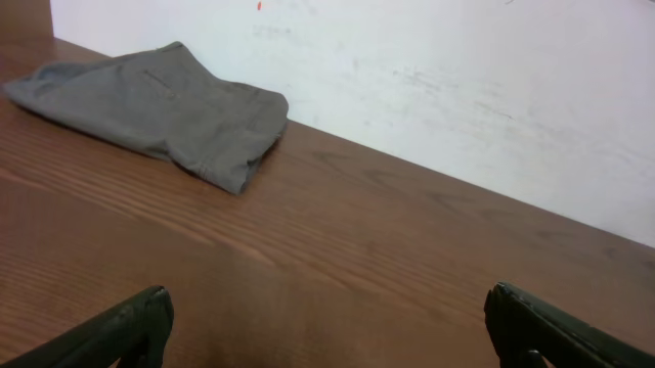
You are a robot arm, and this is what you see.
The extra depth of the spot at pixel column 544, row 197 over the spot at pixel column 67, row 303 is 39 cm.
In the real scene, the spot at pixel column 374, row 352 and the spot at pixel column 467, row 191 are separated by 40 cm, point to point.
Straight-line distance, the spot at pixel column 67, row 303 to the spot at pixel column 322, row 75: 46 cm.
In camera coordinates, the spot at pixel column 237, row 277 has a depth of 29 cm.
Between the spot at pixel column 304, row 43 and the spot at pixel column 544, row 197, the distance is 52 cm.
